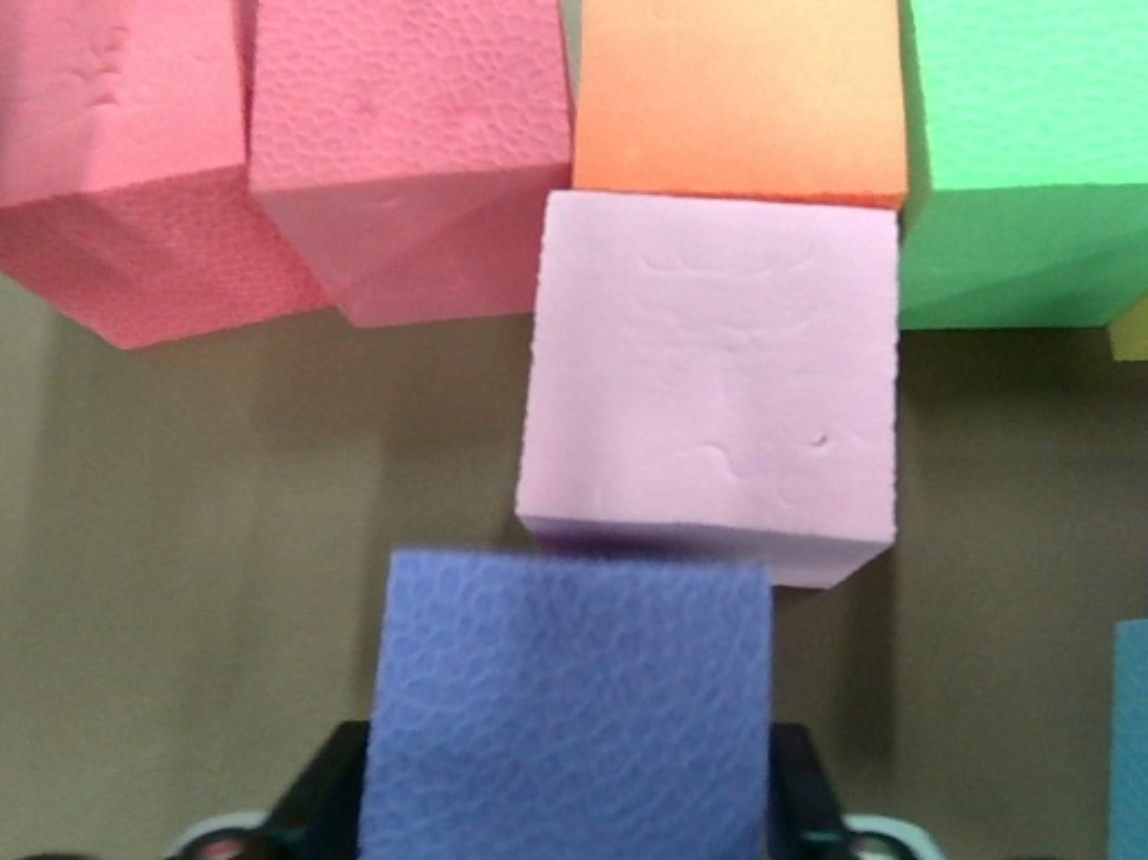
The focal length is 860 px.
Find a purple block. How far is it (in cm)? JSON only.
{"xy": [562, 768], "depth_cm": 12.7}
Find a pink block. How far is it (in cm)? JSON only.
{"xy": [706, 390], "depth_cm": 14.2}
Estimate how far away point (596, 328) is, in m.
0.145
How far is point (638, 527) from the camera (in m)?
0.140
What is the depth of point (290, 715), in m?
0.190
